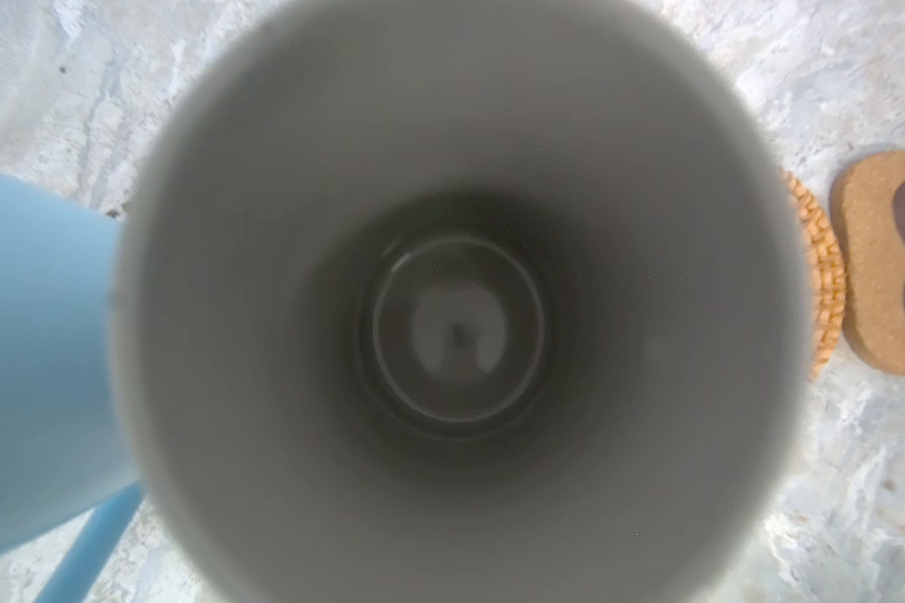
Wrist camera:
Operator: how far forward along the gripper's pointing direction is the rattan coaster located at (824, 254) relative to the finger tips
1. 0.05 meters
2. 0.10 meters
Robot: 2
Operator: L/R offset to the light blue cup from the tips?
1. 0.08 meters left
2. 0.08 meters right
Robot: 1
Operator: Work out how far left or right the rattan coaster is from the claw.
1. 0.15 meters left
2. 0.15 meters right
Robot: 2
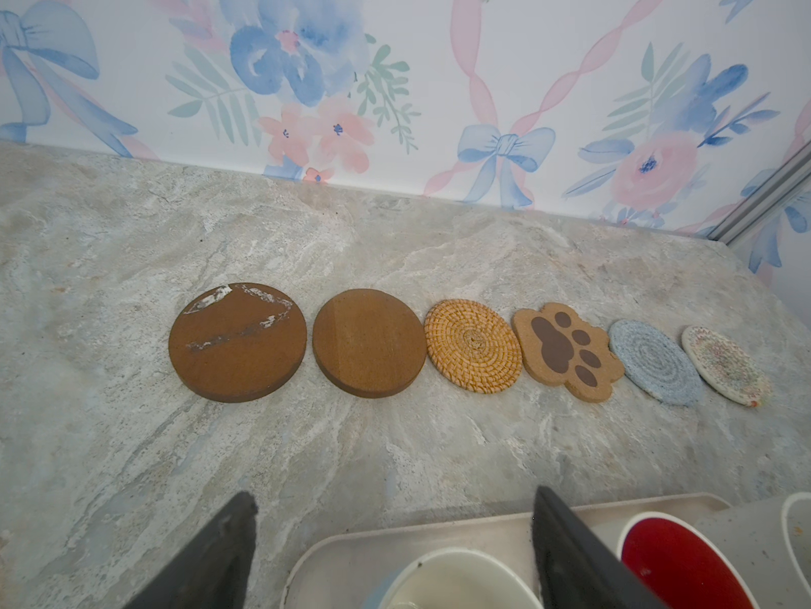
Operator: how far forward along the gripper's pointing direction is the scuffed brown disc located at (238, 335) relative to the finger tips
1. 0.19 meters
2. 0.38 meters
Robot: 1
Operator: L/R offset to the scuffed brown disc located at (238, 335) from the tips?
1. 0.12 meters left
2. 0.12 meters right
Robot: 1
